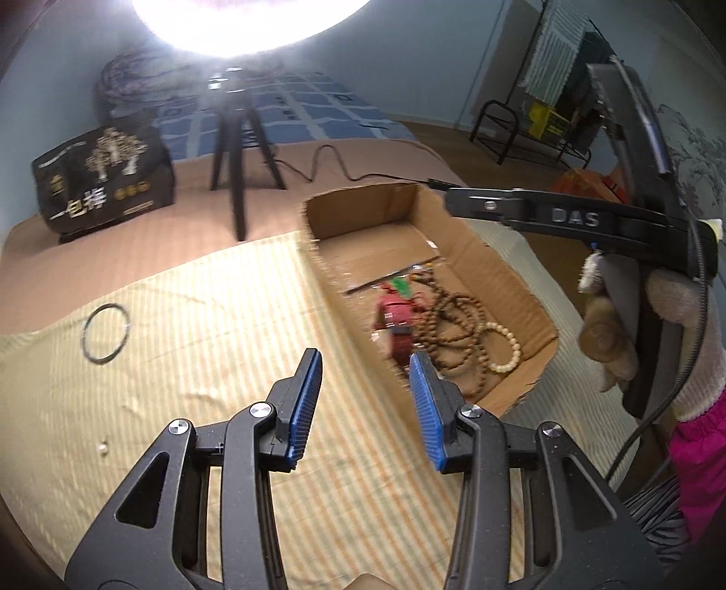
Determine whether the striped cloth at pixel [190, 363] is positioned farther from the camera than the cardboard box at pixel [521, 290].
no

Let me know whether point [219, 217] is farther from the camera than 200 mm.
yes

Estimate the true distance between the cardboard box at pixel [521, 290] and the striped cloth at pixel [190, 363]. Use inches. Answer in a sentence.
The actual distance between the cardboard box at pixel [521, 290] and the striped cloth at pixel [190, 363] is close to 12.9 in.

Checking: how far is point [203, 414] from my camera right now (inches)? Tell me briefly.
The camera is separated from point [203, 414] by 7.2 in.

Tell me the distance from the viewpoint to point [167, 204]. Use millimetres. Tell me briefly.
Point [167, 204] lies at roughly 321 mm from the camera.

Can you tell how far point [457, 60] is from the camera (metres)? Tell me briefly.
The depth of point [457, 60] is 1.344 m.

